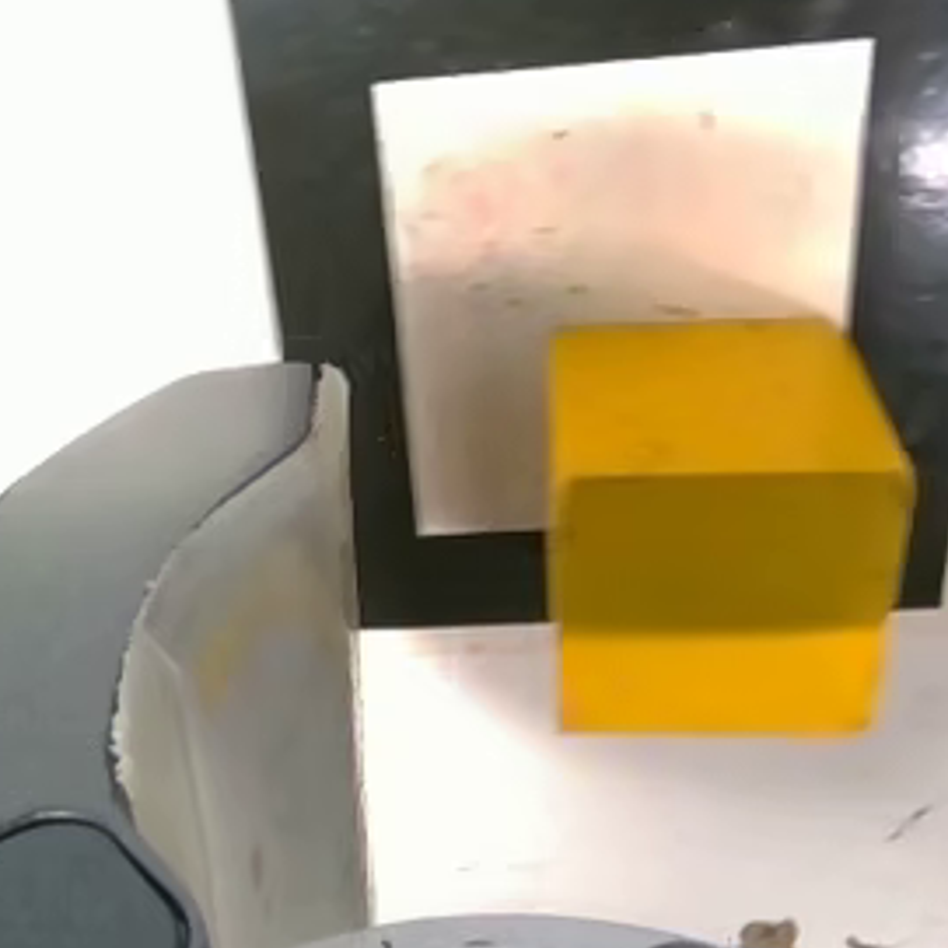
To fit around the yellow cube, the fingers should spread 4 cm.
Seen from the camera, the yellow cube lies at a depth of 15 cm.
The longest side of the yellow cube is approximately 6 cm.
